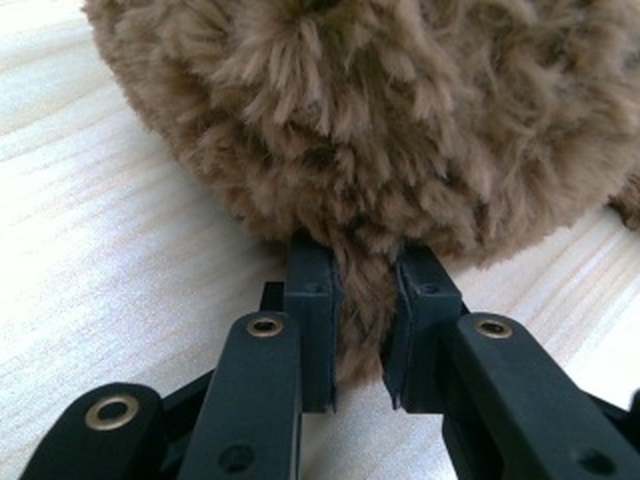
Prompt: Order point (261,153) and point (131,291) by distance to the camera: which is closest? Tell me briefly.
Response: Point (261,153), by the look of it.

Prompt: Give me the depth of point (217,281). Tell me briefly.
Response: The depth is 12.2 cm.

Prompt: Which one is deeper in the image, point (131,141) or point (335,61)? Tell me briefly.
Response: Point (131,141) is deeper.

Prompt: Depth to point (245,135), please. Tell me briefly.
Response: 8.4 cm.

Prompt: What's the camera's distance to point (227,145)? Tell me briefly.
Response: The depth is 8.5 cm.

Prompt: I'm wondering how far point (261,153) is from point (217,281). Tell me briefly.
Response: roughly 5.1 cm

